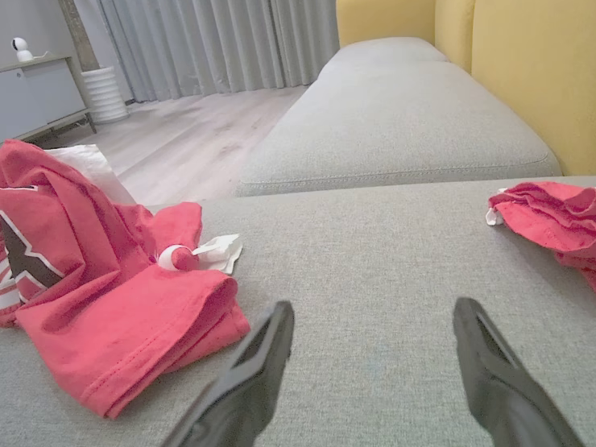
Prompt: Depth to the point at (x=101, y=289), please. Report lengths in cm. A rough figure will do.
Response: 29 centimetres

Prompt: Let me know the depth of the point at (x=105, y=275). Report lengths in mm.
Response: 293 millimetres

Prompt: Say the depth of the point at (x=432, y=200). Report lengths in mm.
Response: 395 millimetres

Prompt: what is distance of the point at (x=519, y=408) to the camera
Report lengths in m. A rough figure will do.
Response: 0.06 metres

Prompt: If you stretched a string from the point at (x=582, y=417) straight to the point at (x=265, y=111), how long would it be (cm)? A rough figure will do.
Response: 293 centimetres

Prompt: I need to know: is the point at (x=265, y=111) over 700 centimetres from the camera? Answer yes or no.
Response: No

